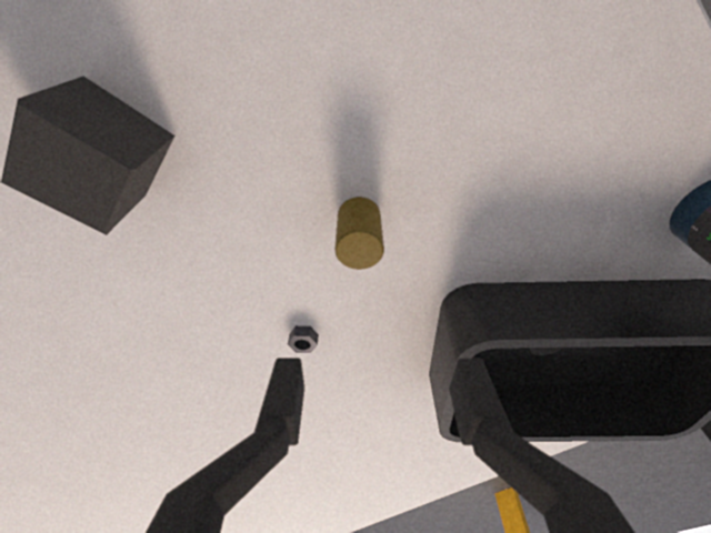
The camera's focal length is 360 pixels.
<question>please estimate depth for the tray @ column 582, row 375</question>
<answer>around 11.6 inches</answer>
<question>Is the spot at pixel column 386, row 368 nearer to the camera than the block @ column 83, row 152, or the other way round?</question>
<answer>the block @ column 83, row 152</answer>
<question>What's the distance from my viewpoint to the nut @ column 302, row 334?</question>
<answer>around 10.0 inches</answer>
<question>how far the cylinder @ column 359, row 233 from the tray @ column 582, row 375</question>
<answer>around 9.8 inches</answer>
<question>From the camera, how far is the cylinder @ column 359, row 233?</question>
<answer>around 6.6 inches</answer>
